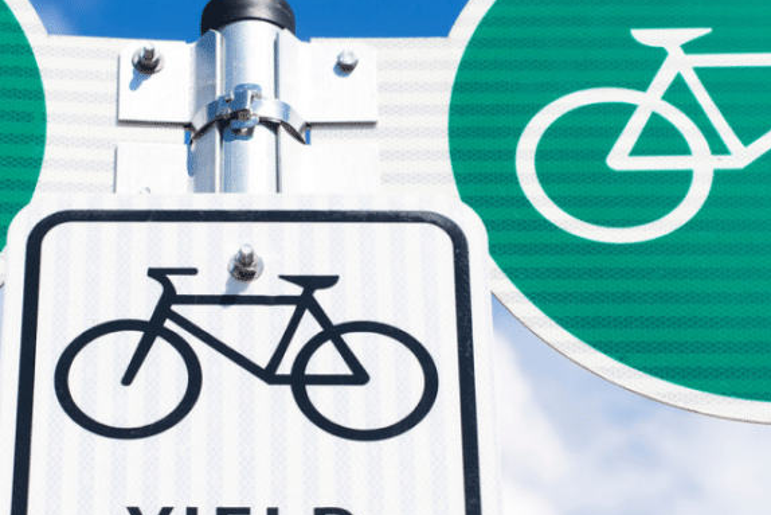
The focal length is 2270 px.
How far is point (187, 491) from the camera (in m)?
1.349
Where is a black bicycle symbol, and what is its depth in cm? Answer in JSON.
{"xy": [261, 371], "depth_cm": 139.1}
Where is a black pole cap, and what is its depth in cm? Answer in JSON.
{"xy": [246, 10], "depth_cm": 160.4}
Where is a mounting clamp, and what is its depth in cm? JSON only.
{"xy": [247, 113], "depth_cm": 156.2}
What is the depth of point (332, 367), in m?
1.396
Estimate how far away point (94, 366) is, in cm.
138.2
